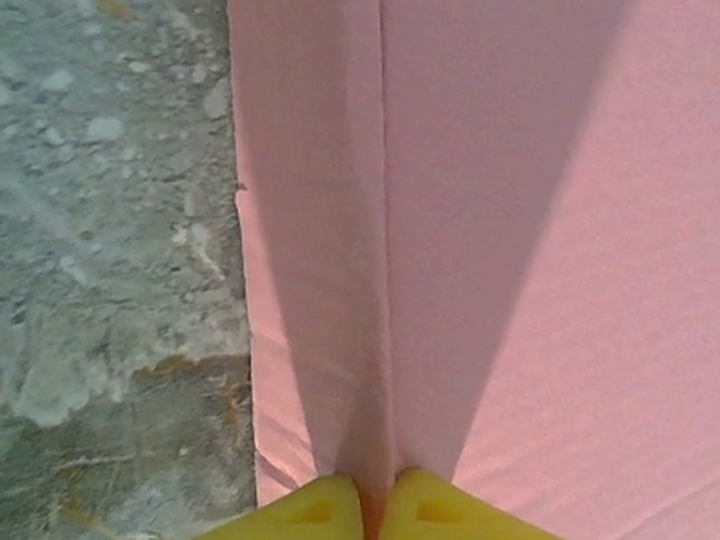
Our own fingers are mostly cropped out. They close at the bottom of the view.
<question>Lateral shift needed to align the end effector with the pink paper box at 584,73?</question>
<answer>Approximately 30 millimetres right.</answer>
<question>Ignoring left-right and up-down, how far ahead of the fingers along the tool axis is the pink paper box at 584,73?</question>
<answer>Around 33 millimetres forward.</answer>
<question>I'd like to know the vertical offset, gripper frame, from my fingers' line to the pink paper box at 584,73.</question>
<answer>Approximately 51 millimetres up.</answer>
